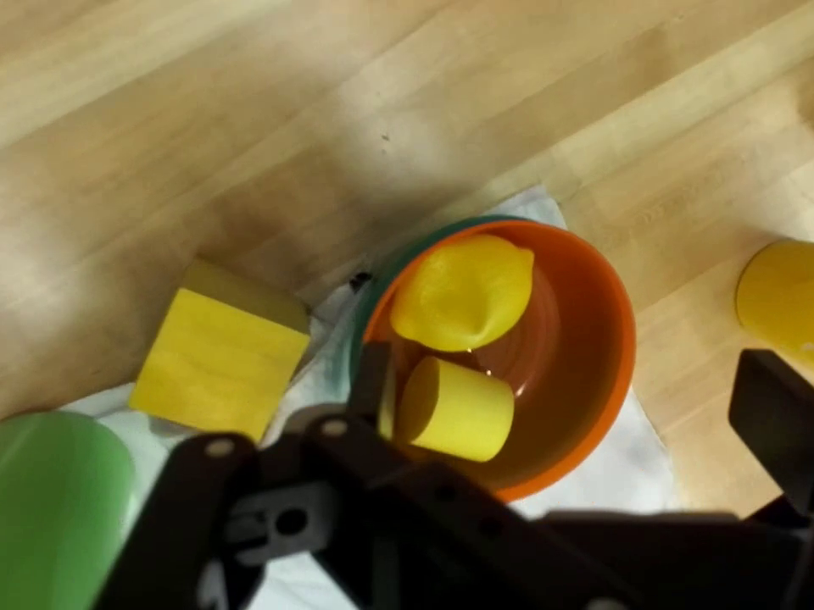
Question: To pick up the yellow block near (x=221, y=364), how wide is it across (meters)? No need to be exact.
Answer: 0.05 meters

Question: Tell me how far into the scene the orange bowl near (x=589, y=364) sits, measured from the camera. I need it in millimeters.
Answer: 297 millimeters

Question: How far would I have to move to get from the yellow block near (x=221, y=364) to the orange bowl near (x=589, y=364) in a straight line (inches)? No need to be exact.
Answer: 6 inches

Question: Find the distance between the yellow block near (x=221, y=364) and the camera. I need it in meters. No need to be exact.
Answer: 0.24 meters

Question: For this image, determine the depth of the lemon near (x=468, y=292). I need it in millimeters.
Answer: 244 millimeters

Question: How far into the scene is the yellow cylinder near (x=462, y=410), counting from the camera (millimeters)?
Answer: 260 millimeters

